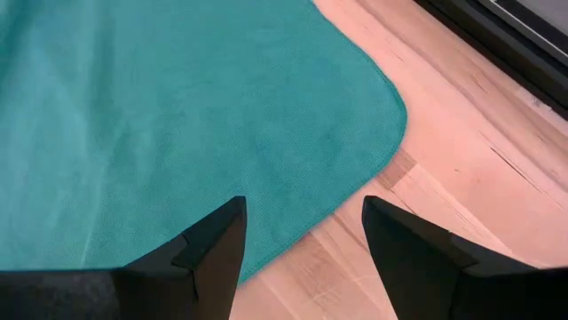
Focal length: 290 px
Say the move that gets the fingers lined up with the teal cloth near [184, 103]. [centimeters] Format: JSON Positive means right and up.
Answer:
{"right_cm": -8.7, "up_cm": 2.0}
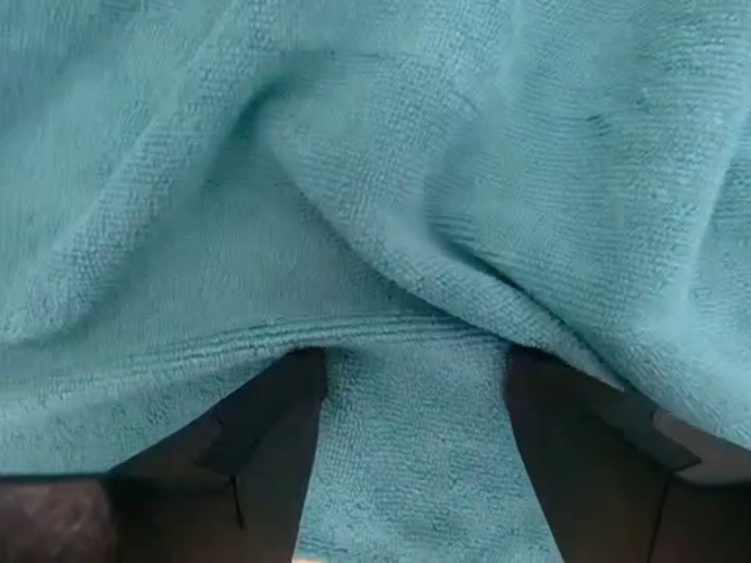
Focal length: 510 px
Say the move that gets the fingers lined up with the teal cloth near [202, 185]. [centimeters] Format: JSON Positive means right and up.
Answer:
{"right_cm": -4.3, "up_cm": 3.9}
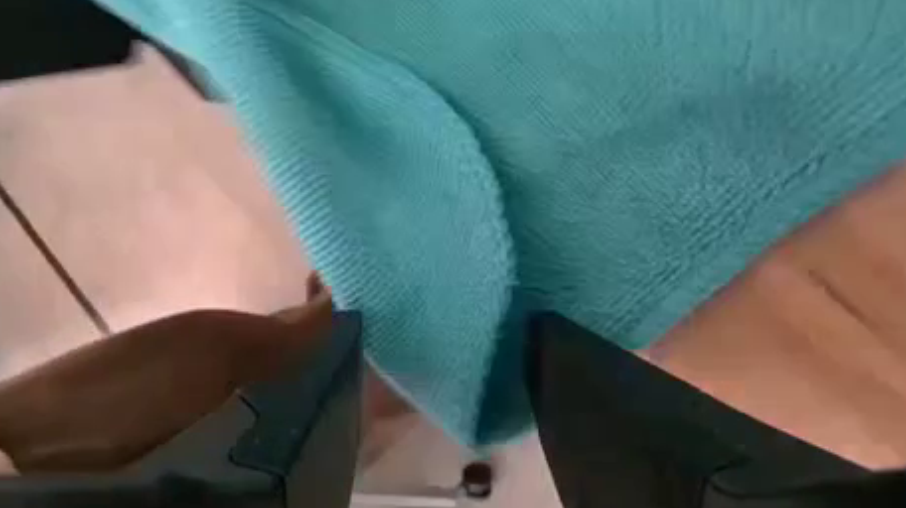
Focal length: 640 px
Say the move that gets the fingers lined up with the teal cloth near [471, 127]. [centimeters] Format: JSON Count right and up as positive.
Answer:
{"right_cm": 0.3, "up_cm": 3.4}
